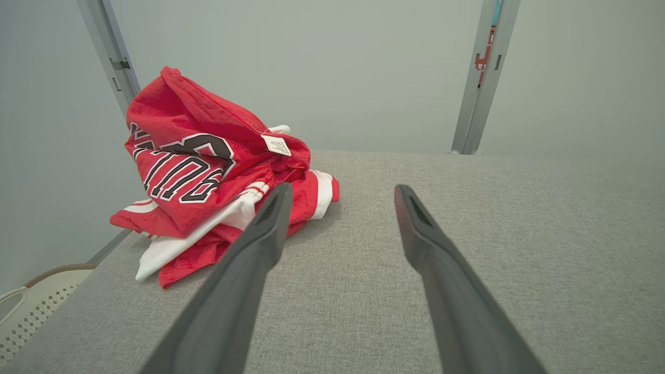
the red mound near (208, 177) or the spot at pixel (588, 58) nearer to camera the red mound near (208, 177)
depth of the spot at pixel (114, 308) 21.7 centimeters
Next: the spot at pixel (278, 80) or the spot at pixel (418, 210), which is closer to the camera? the spot at pixel (418, 210)
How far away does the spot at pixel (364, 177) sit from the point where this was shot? 36.6 centimeters
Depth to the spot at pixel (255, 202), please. 25.4 centimeters
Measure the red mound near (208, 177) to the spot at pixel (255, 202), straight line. 5.4 centimeters
